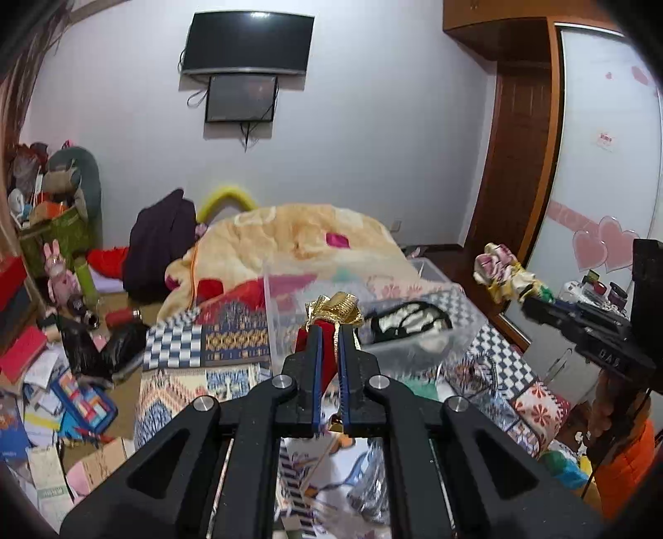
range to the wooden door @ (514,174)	1667 mm
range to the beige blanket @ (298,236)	837 mm
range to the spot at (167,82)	950 mm
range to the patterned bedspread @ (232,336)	315 mm
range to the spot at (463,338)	273 mm
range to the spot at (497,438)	46 mm
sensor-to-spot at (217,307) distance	442 mm
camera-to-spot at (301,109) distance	1351 mm
